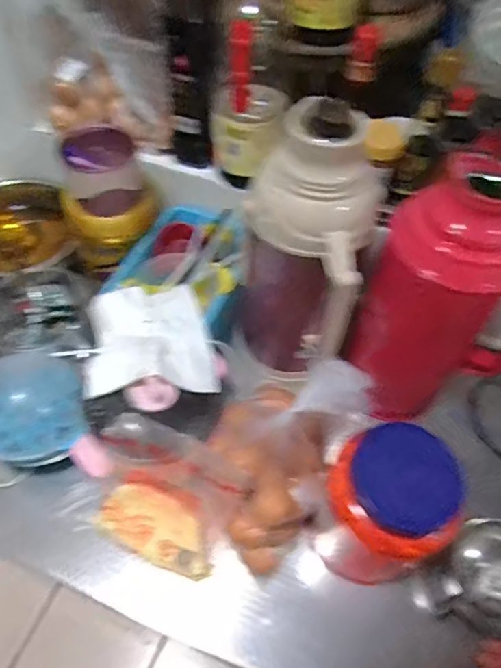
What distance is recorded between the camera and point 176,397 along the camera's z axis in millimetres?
599

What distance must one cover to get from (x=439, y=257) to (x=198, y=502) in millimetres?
385

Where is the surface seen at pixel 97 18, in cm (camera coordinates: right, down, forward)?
(-21.5, -44.3, 69.2)

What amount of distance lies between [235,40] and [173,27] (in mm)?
92

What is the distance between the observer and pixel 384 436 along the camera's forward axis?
50.8cm

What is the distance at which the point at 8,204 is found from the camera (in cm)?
82.2

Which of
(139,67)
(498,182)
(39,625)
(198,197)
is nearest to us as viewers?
(498,182)

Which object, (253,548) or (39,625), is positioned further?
(39,625)

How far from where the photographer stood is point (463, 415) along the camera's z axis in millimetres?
724

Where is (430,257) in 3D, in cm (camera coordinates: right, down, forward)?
(19.1, -8.2, 52.2)

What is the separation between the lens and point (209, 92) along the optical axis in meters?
0.66

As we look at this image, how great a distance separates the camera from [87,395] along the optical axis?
0.59m

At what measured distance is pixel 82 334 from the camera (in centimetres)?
76.4

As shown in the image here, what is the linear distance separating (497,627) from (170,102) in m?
0.78

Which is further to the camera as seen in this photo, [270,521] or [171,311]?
[171,311]

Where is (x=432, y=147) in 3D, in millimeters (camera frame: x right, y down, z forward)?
(259, -265, 701)

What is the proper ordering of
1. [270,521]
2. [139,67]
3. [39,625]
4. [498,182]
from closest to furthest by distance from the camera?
[498,182] → [270,521] → [139,67] → [39,625]

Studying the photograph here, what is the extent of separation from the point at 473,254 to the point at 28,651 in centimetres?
127.3

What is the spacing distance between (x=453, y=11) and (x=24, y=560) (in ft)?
4.97

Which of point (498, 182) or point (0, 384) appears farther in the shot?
point (0, 384)

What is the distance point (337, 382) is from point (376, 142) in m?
0.40

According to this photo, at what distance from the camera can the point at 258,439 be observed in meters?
0.58

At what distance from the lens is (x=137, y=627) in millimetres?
1150
